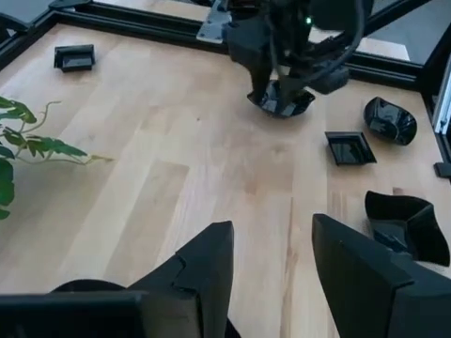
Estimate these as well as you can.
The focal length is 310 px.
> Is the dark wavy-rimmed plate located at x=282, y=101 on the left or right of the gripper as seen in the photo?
That's right.
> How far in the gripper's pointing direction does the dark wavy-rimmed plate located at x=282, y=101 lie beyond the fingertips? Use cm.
About 33.4 cm, forward only.
